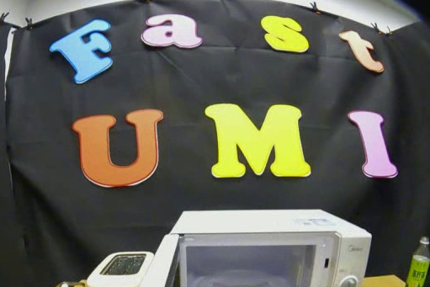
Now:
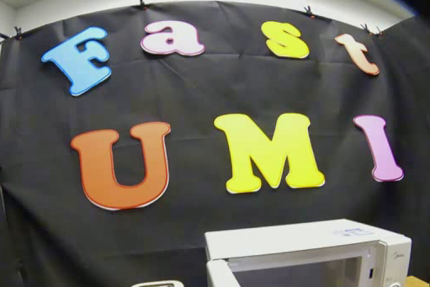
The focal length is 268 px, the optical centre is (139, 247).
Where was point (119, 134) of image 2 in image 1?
[116, 119]
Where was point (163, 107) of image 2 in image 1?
[159, 95]
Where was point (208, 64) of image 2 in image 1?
[204, 56]
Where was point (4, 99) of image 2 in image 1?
[15, 85]
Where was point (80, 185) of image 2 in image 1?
[79, 164]
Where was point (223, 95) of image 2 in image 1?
[217, 86]
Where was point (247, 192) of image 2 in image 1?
[231, 177]
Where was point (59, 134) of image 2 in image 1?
[62, 117]
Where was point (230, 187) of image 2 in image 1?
[214, 171]
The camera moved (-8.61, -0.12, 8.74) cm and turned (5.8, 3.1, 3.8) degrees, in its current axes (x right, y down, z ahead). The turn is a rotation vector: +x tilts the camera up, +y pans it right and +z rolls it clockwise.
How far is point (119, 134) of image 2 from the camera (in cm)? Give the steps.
Match in image 1: (116, 119)
Lens distortion: too large to triangulate
Depth ~ 73.1 cm
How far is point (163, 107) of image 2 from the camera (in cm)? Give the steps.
Match in image 1: (159, 95)
Lens distortion: too large to triangulate
Depth ~ 71.5 cm
